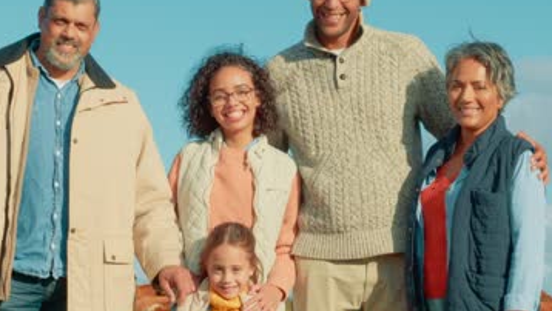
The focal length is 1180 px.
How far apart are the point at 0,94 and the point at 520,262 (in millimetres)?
2342

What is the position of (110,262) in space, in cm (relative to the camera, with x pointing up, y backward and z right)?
(-48, -527, -74)

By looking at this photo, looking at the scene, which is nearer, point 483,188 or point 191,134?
point 483,188

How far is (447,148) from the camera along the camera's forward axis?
5.27m

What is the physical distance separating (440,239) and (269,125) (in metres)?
1.10

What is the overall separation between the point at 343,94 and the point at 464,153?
0.81 metres

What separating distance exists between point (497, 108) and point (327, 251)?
3.44 feet

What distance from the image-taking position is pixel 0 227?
5072 mm

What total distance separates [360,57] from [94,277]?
1.64 meters

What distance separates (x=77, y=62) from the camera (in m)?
5.36

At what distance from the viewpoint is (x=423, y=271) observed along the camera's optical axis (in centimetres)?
512

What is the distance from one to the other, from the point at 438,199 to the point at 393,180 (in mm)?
527

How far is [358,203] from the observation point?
18.1 ft

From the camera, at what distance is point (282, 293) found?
17.8 feet

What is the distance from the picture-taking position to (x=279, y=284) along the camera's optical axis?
17.8 feet

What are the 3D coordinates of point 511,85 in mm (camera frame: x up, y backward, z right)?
(302, -5142, 1017)

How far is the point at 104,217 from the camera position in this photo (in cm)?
529

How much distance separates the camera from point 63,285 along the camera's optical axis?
5.27 m

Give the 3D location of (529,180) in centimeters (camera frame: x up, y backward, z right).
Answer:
(-11, -487, 104)
